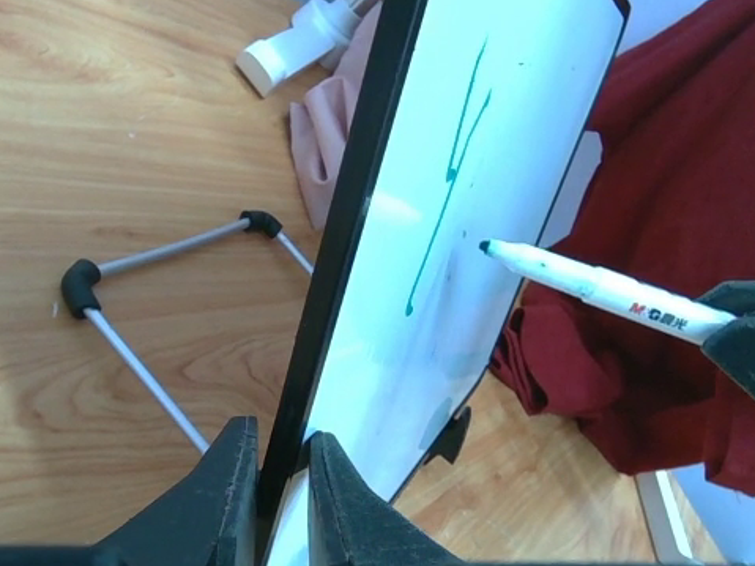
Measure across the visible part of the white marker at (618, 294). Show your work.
Actual span: about 6.3 cm
Opposite edges: (481, 244), (716, 330)
Span in the image = sqrt((716 - 481)^2 + (330 - 244)^2) = 250 px
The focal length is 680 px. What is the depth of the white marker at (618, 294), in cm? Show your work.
Distance from the camera = focal length * actual span / span in the image = 680 * 6.3 / 250 = 17.1 cm
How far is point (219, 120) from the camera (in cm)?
40.1
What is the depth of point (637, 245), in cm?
66.2
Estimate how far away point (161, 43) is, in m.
0.396
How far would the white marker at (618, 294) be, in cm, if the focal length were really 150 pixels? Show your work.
Distance from the camera = focal length * actual span / span in the image = 150 * 6.3 / 250 = 3.8 cm
